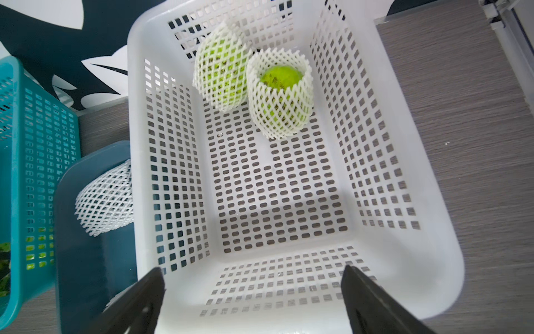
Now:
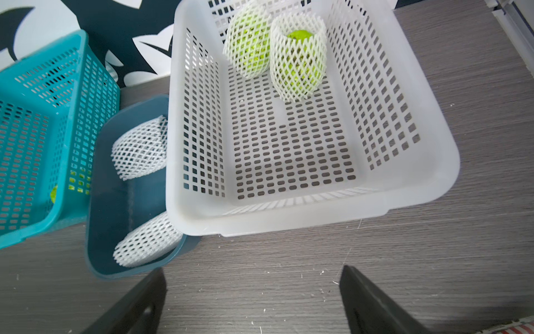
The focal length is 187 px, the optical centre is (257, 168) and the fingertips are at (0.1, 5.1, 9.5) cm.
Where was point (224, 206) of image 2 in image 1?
[210, 268]
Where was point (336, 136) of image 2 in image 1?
[326, 180]
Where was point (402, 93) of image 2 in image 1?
[397, 158]
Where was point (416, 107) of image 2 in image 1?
[417, 195]
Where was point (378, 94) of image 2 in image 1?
[369, 143]
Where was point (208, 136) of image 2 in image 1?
[183, 185]
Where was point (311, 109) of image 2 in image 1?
[298, 148]
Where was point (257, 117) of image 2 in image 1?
[239, 156]
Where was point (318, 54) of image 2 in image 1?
[303, 99]
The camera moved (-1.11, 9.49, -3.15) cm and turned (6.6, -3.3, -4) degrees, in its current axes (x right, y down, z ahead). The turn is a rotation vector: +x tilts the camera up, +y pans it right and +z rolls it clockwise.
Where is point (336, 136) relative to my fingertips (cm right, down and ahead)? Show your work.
Same point in image 1: (326, 180)
Lens distortion: small
Corrected for the turn = (326, 180) rotated by (-6.6, 3.3, 4) degrees = (338, 208)
Parallax in y = 208 - 136 = 72 px
Pixels from centre = 208 - 168 = 40 px
Depth = (focal length * move down - pixels from centre * move ahead) / parallax = (187 * 9.49 - 40 * (-3.15)) / 72 = (1774.63 - (-126)) / 72 = 1900.63 / 72 = 26.4 cm
Right of the camera ~ 11.3 cm
Down from the camera ~ -4.2 cm
From the fingertips = (right, down, depth) - fingertips = (11.3, -4.2, 26.4) - (0.1, 5.1, 9.5) = (11.2, -9.3, 16.9) cm
Between the fingers? no
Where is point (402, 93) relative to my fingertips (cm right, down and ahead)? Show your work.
Same point in image 1: (397, 158)
Lens distortion: small
Corrected for the turn = (397, 158) rotated by (-6.6, 3.3, 4) degrees = (415, 190)
Parallax in y = 190 - 93 = 97 px
Pixels from centre = 190 - 168 = 22 px
Depth = (focal length * move down - pixels from centre * move ahead) / parallax = (187 * 9.49 - 22 * (-3.15)) / 97 = (1774.63 - (-69.3)) / 97 = 1843.93 / 97 = 19.0 cm
Right of the camera ~ 14.9 cm
Down from the camera ~ -7.1 cm
From the fingertips = (right, down, depth) - fingertips = (14.9, -7.1, 19.0) - (0.1, 5.1, 9.5) = (14.8, -12.2, 9.5) cm
Between the fingers? no
